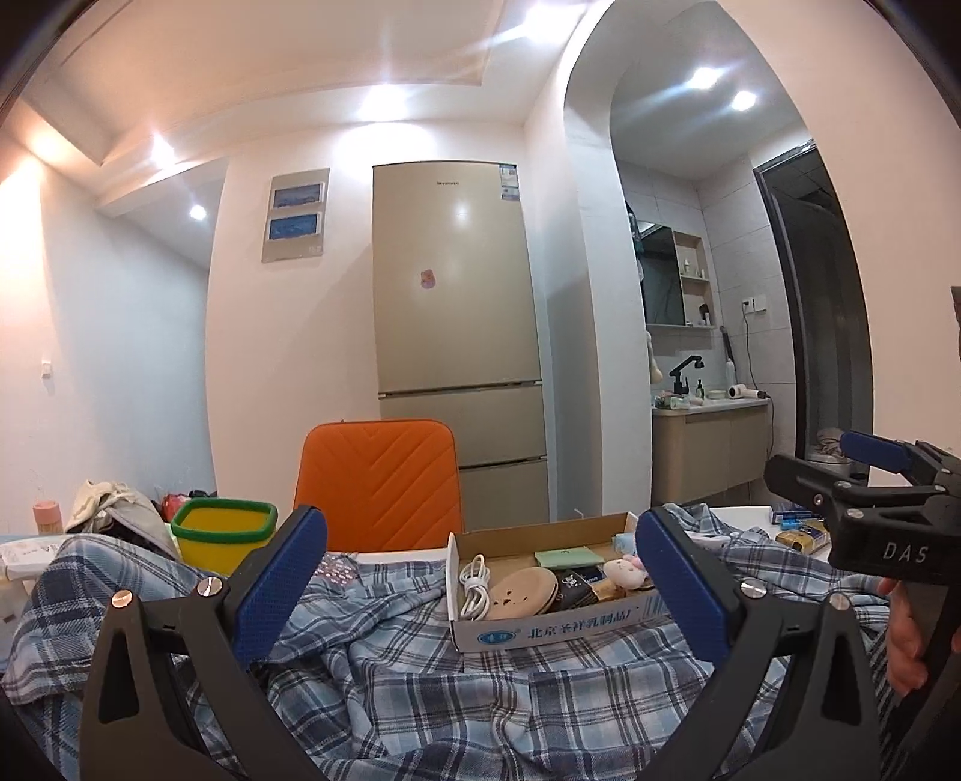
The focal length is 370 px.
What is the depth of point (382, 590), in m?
0.37
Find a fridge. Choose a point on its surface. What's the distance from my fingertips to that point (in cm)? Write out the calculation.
Where the fingertips would meet: at (477, 497), depth ≈ 13.1 cm
Fridge: at (455, 326), depth ≈ 113.2 cm
Ahead = object depth − fingertip depth = 113.2 − 13.1 = 100.1 cm
Right of the fingertips ≈ -7.1 cm
Down from the fingertips ≈ -26.7 cm
Distance = √(ahead² + right² + down²) = √(100.1² + (-7.1)² + (-26.7)²) = 103.8 cm
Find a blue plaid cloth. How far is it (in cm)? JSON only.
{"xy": [365, 676], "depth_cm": 21.4}
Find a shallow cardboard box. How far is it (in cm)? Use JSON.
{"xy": [509, 549], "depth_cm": 44.6}
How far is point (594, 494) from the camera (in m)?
1.39
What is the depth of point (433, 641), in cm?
28.8
